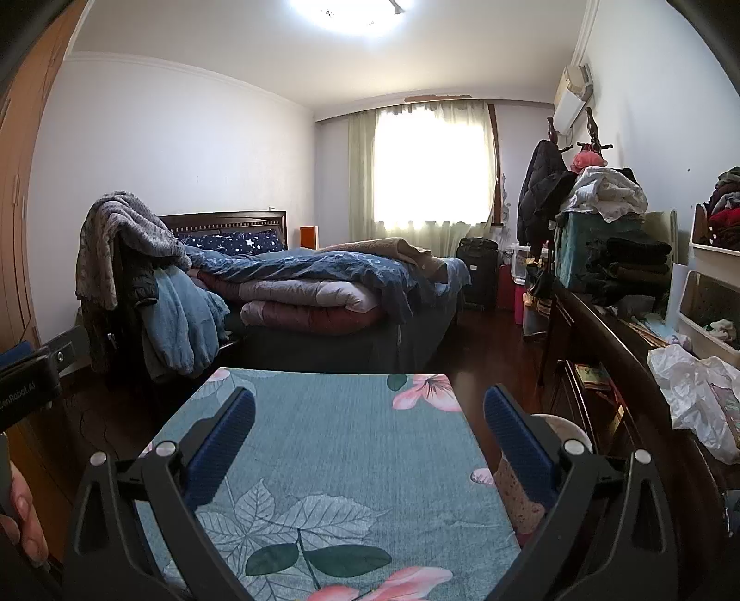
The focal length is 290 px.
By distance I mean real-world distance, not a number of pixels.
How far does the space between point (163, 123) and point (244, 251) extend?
1468 millimetres

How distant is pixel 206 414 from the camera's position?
467 millimetres

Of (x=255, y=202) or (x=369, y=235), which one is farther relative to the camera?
(x=369, y=235)

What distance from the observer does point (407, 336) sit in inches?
42.71

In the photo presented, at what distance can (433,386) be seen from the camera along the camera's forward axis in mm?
597

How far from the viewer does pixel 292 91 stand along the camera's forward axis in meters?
2.60

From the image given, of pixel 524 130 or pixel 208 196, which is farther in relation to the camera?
pixel 524 130

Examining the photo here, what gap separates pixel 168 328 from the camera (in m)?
0.71

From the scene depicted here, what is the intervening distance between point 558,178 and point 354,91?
114.77 inches

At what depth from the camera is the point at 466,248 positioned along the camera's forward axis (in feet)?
9.29

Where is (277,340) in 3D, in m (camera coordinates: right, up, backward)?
(-0.336, -0.119, -0.977)

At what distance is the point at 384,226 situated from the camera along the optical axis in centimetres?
342.8

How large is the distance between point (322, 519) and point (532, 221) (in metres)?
1.69

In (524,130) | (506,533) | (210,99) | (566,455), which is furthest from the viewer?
(524,130)

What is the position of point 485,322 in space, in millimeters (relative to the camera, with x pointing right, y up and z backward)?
(1079, -145, -2535)

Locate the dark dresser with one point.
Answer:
(615, 342)

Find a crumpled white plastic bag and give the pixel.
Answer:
(694, 398)

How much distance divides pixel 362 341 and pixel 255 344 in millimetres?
462

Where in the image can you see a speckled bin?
[523, 486]

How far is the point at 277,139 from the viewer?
284.1cm
